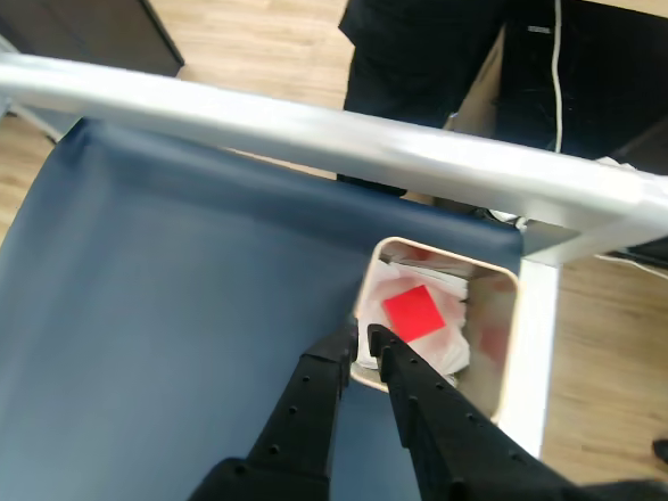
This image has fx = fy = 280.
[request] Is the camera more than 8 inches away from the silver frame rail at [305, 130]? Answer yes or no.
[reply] No.
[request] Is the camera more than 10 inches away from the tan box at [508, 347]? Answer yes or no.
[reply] No.
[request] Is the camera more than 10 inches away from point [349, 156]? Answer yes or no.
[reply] No.
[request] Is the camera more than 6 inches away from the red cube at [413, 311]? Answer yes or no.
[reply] Yes.
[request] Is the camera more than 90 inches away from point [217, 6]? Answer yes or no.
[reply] No.
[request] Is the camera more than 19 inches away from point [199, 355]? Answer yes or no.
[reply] No.
